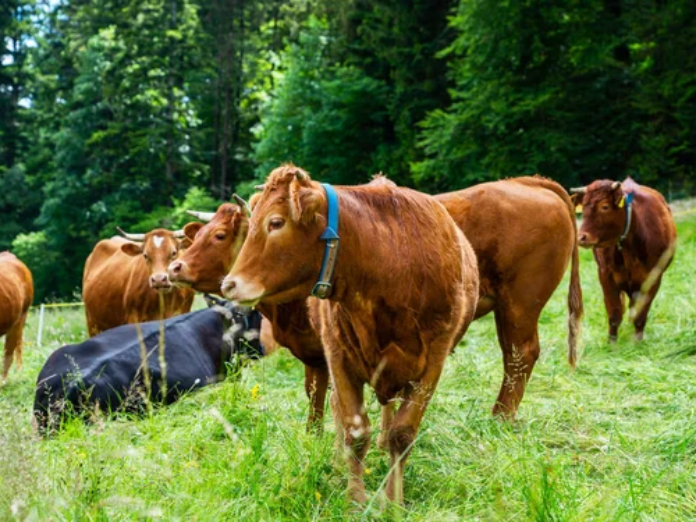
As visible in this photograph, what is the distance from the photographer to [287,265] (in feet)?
10.5

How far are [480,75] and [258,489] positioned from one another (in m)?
21.9

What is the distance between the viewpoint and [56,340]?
44.4 ft

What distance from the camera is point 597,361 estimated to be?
22.6ft

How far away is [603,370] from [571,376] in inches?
14.9

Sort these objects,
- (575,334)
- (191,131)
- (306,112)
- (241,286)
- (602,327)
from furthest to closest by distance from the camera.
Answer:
(191,131) → (306,112) → (602,327) → (575,334) → (241,286)

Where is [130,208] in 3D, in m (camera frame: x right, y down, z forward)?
(-9.87, -2.40, 34.83)

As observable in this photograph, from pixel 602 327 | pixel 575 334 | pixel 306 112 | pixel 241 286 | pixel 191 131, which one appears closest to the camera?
pixel 241 286

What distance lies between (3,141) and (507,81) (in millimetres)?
29653

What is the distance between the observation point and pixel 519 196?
538 cm

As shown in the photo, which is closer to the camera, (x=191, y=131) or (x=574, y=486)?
(x=574, y=486)

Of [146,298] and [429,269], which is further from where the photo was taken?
[146,298]

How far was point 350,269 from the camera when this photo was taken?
333 cm

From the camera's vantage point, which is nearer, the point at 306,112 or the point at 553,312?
the point at 553,312

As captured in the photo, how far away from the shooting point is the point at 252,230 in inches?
128

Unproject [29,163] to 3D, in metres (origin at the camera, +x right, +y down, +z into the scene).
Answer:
(-16.38, -5.02, 39.54)

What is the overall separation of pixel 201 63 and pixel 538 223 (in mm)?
33132

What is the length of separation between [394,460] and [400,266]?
2.86 ft

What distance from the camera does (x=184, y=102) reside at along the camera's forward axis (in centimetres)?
3586

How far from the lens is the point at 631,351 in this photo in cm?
722

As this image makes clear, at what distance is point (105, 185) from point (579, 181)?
71.0 feet

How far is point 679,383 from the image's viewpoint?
539 cm

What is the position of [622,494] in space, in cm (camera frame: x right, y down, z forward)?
(110, 94, 311)
